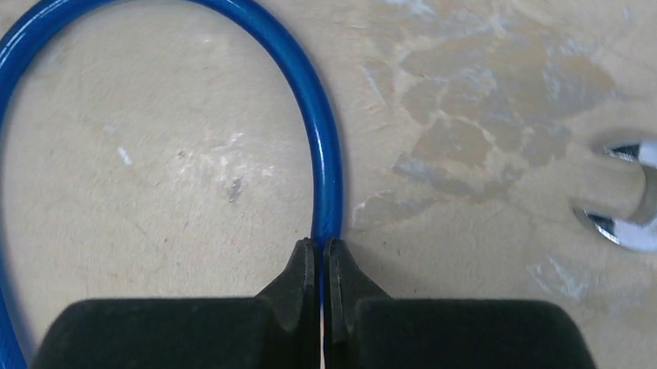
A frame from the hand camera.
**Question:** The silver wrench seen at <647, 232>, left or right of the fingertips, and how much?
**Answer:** Approximately 12.4 centimetres right.

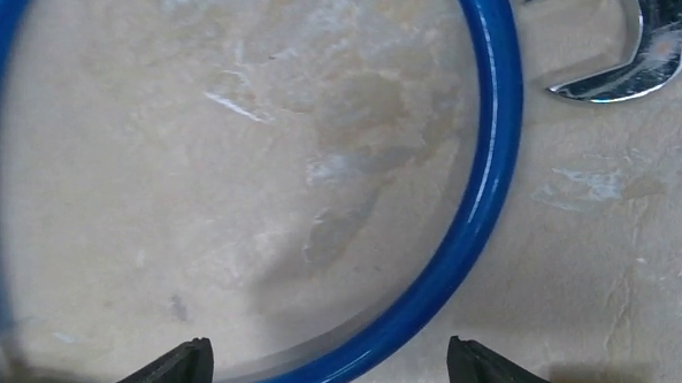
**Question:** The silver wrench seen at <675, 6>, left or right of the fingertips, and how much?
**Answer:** Approximately 8.7 centimetres right.

